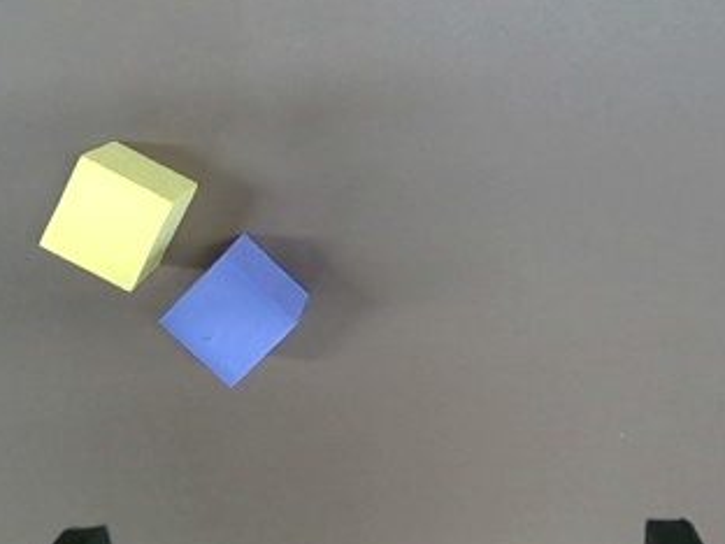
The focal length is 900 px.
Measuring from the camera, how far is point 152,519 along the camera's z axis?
663 mm

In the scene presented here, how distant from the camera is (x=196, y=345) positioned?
558 mm

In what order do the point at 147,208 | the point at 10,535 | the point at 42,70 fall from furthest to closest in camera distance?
the point at 10,535 > the point at 42,70 > the point at 147,208

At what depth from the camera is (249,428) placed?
638 millimetres

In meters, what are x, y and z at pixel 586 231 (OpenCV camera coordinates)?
(0.148, -0.027, 0.581)

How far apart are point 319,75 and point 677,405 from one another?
32.9 cm

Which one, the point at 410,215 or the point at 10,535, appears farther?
the point at 10,535

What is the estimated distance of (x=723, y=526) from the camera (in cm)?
63.4

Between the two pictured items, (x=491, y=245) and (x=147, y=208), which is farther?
(x=491, y=245)

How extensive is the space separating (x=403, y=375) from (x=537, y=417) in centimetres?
9.8

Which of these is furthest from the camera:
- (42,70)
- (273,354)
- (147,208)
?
(273,354)

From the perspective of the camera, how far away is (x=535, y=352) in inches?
23.90

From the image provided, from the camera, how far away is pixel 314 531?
0.657 m

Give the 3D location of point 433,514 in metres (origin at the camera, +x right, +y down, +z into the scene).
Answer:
(0.051, 0.171, 0.647)

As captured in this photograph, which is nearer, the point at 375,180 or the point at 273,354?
the point at 375,180

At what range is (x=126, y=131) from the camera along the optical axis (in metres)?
0.584

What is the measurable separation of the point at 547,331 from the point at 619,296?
0.176 feet

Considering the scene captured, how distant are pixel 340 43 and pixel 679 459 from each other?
367 millimetres

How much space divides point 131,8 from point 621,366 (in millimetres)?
395

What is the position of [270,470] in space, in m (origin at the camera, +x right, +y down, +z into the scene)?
(-0.062, 0.138, 0.645)

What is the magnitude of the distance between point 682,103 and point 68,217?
0.382 m

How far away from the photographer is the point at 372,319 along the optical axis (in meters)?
0.609

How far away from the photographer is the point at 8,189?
600 mm
